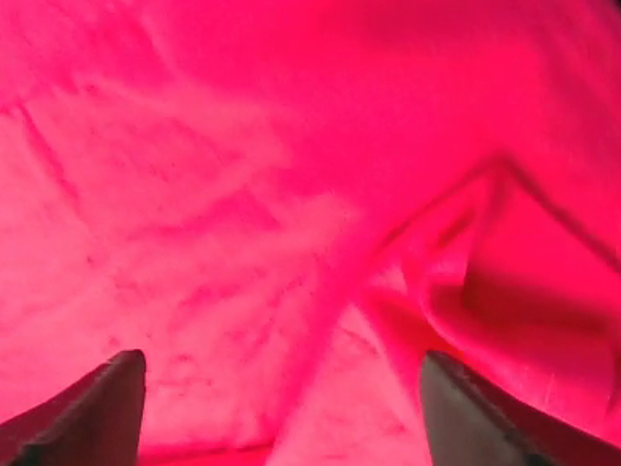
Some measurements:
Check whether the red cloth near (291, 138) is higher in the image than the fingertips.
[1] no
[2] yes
2
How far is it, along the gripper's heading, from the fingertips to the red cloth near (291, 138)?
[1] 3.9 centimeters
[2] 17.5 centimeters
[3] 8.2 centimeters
3
